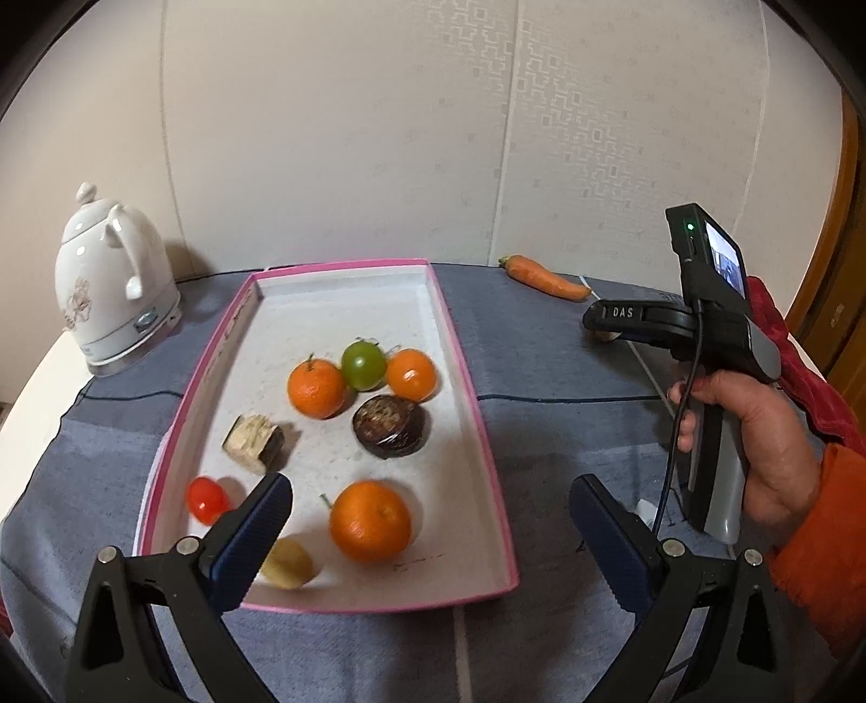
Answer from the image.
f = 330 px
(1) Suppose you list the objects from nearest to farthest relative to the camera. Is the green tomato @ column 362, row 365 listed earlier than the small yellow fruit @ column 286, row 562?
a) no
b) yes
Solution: a
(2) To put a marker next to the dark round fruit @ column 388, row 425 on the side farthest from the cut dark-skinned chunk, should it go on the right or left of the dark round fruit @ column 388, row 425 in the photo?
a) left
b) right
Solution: b
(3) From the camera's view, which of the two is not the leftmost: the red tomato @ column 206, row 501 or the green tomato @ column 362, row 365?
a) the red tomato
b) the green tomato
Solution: b
